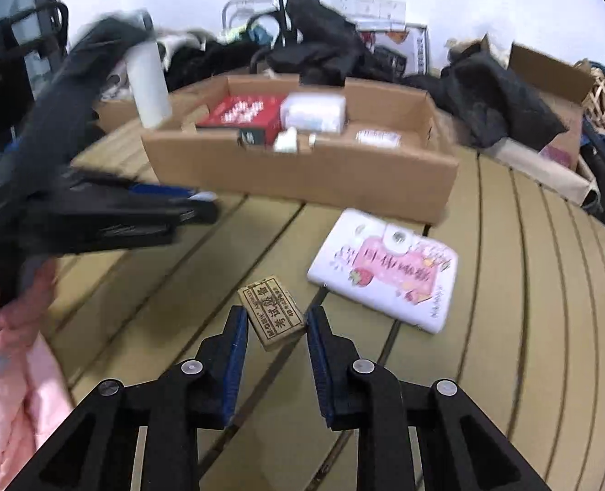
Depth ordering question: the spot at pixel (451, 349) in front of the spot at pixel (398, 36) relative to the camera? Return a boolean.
True
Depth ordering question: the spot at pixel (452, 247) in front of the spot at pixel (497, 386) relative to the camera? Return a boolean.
False
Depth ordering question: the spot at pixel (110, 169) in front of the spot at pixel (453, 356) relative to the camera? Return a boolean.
False
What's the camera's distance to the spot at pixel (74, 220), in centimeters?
7.8 centimeters.
